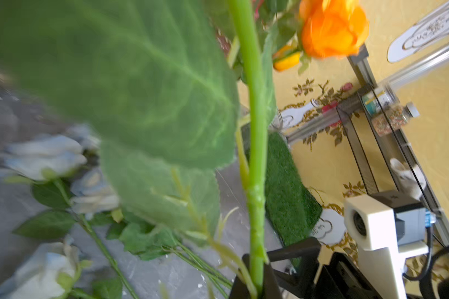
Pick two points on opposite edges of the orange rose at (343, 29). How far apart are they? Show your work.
Physical span: about 6.3 cm
Edge pixels: (302, 29), (368, 29)
Apparent span = 368 - 302 = 66 px
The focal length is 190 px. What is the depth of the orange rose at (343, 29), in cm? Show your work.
Depth = focal length * physical span / apparent span = 190 * 6.3 / 66 = 18.1 cm
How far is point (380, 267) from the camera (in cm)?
14.8
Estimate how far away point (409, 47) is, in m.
0.608
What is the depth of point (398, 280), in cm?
13.7
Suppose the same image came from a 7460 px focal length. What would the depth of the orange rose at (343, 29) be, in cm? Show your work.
Depth = focal length * physical span / apparent span = 7460 * 6.3 / 66 = 712.1 cm
